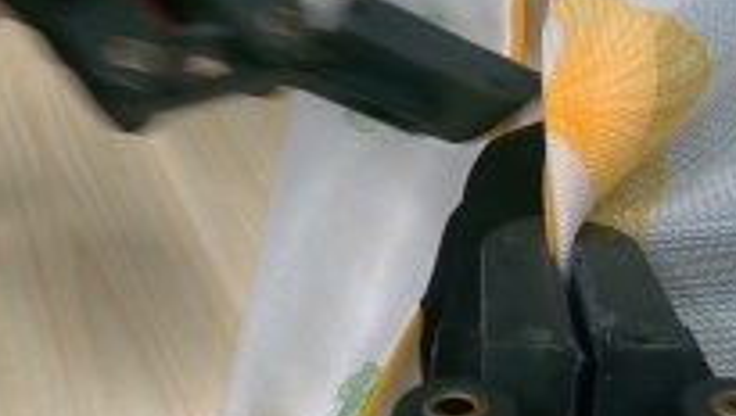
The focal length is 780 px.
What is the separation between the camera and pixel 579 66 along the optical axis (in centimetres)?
12.2

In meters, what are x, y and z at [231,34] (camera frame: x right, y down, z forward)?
(-0.021, -0.028, 0.132)

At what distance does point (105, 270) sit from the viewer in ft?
0.94

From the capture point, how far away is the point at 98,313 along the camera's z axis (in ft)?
0.91

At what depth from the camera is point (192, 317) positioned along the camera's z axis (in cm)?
26.3

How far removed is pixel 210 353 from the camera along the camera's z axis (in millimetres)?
252

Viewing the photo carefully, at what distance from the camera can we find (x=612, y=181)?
11.8 cm

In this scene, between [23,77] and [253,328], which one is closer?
[253,328]

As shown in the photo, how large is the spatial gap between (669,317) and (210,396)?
0.19m

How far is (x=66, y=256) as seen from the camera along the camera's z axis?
0.969 feet

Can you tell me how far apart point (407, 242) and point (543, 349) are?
0.574ft

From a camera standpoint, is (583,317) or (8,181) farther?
(8,181)

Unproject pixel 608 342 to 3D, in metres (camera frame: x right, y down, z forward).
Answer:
(0.024, 0.013, 0.074)

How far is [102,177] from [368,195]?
11.0 cm

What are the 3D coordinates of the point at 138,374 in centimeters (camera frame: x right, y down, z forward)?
(-7.1, 5.3, 25.7)

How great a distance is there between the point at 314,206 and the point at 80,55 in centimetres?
14.5

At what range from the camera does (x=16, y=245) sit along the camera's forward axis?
30.6 cm

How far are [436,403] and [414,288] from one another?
16.8cm

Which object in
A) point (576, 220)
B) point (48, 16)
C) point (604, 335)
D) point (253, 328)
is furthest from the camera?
point (253, 328)

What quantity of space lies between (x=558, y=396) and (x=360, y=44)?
0.273 feet

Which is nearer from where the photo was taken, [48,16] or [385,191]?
[48,16]

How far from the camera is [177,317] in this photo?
265 millimetres

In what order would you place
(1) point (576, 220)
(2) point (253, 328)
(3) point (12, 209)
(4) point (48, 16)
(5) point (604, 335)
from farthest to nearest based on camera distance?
(3) point (12, 209) > (2) point (253, 328) > (4) point (48, 16) > (1) point (576, 220) > (5) point (604, 335)
